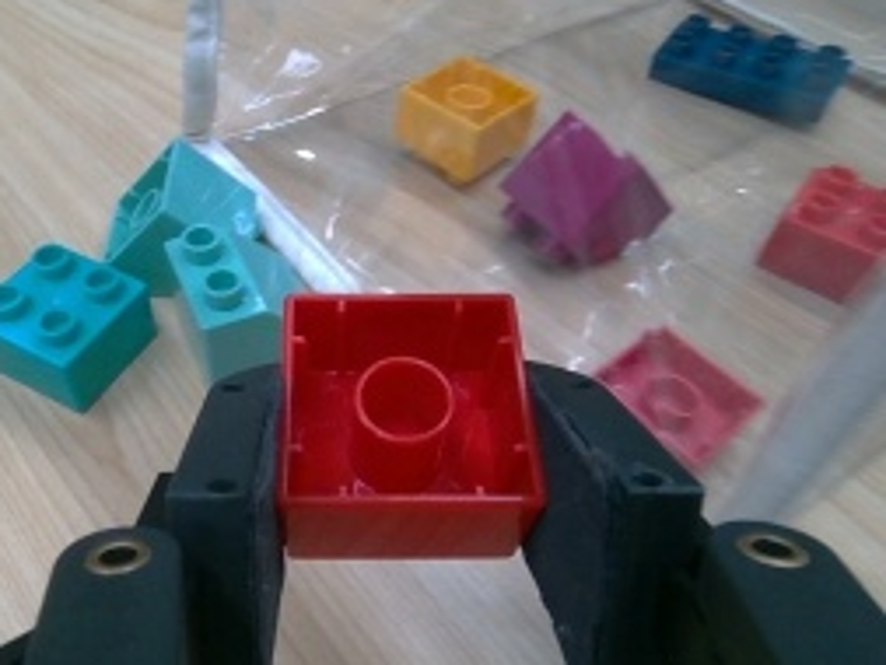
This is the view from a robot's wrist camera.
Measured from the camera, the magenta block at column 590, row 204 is 21 cm away.
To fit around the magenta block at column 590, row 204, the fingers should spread 4 cm.
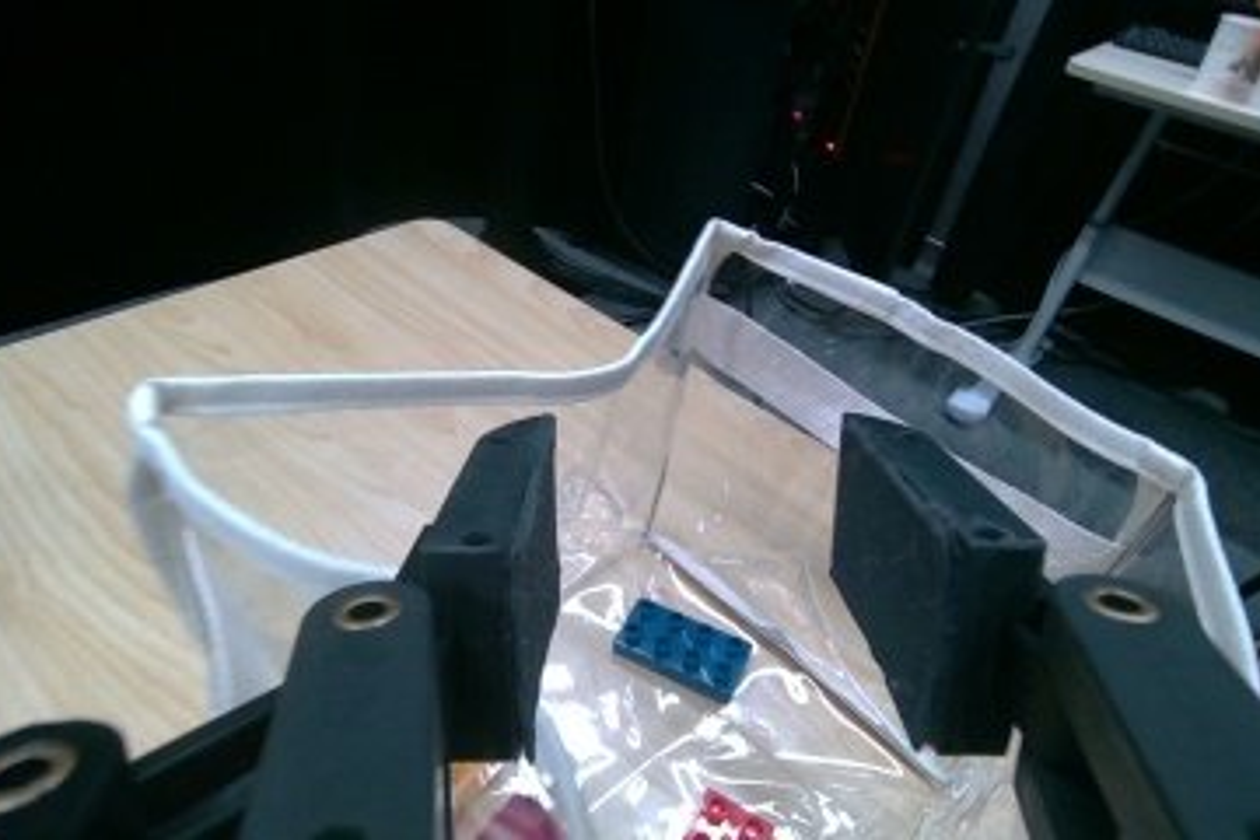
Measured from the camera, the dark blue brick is 38 cm away.
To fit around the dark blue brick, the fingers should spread 3 cm.
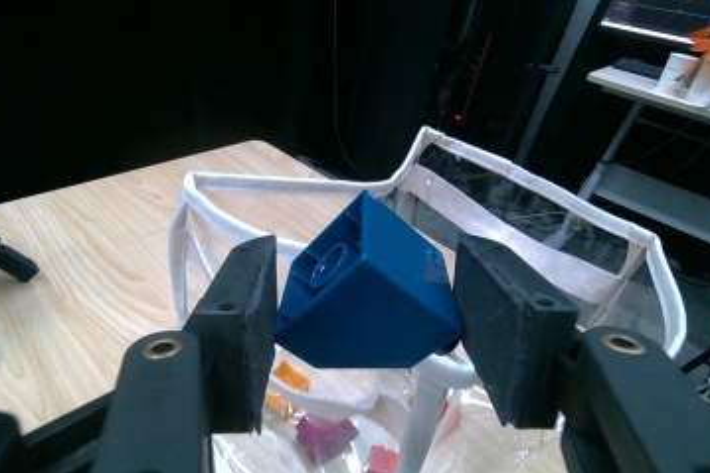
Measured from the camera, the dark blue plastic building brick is 9 cm away.
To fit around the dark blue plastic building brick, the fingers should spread 4 cm.
